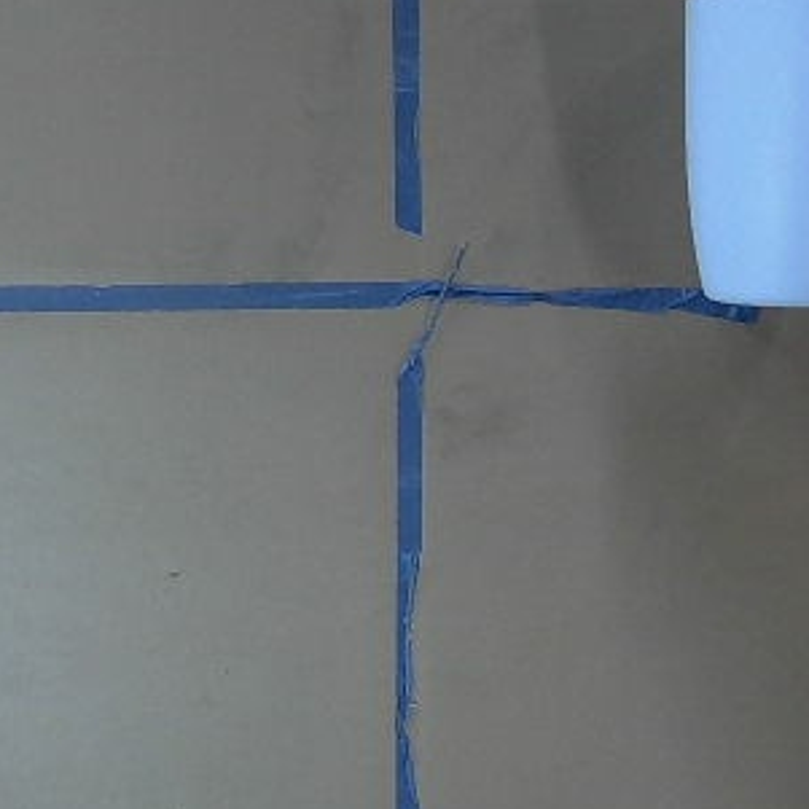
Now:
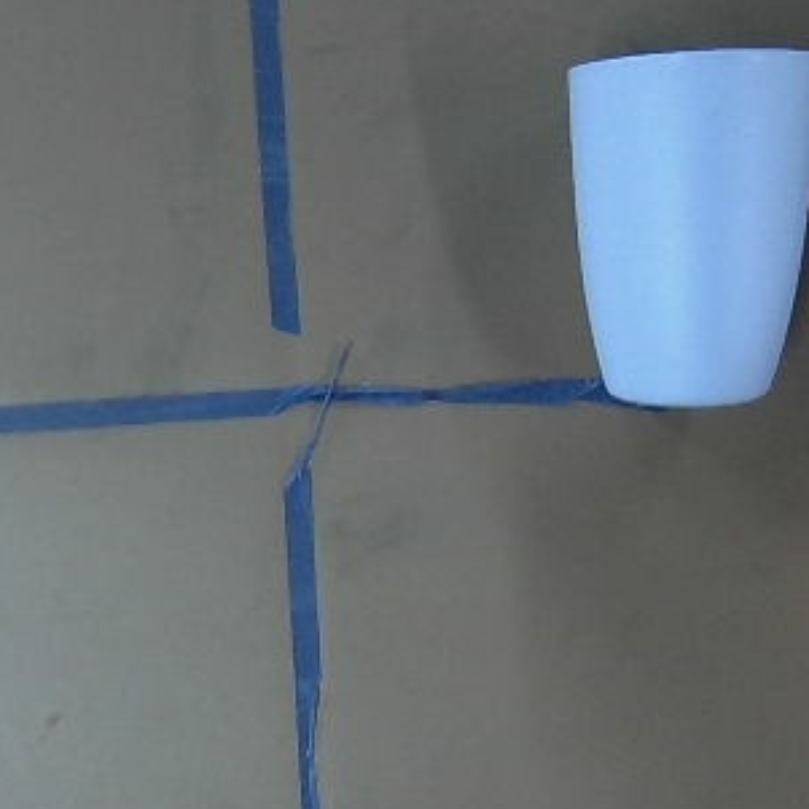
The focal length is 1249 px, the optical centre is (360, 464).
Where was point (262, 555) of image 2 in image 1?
[373, 435]
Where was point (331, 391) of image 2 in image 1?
[447, 287]
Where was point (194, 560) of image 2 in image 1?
[311, 436]
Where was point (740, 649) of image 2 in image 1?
out of view
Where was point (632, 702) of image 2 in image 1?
[706, 593]
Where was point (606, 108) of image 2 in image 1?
[720, 28]
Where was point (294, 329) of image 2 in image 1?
[415, 228]
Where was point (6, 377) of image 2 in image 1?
[151, 258]
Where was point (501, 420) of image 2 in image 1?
[600, 323]
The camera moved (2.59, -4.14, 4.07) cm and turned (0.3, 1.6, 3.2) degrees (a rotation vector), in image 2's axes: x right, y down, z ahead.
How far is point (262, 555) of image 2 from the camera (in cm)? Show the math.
In image 1: (373, 435)
Lens distortion: small
Without the rotation = (373, 435) rotated by (-0.3, -1.6, -3.2) degrees = (337, 442)
Shift in y = 442 - 555 = -113 px
Pixels from centre = 442 - 464 = -22 px
Depth = (focal length * move down - pixels from centre * move ahead) / shift = (1249 * (-4.14) - (-22) * 4.07) / (-113) = (-5170.86 - (-89.54)) / (-113) = -5081.32 / (-113) = 45.0 cm
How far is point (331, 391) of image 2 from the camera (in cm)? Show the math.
In image 1: (447, 287)
Lens distortion: small
Without the rotation = (447, 287) rotated by (-0.3, -1.6, -3.2) degrees = (402, 290)
Shift in y = 290 - 391 = -101 px
Pixels from centre = 290 - 464 = -174 px
Depth = (focal length * move down - pixels from centre * move ahead) / shift = (1249 * (-4.14) - (-174) * 4.07) / (-101) = (-5170.86 - (-708.18)) / (-101) = -4462.68 / (-101) = 44.2 cm
